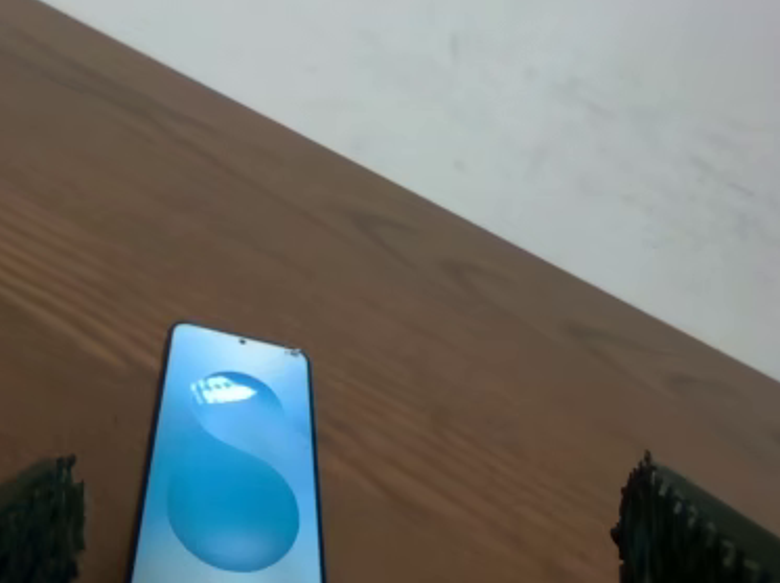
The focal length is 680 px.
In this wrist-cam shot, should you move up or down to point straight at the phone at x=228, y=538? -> down
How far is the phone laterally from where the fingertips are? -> left: 0.049 m
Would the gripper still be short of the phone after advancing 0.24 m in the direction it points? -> no
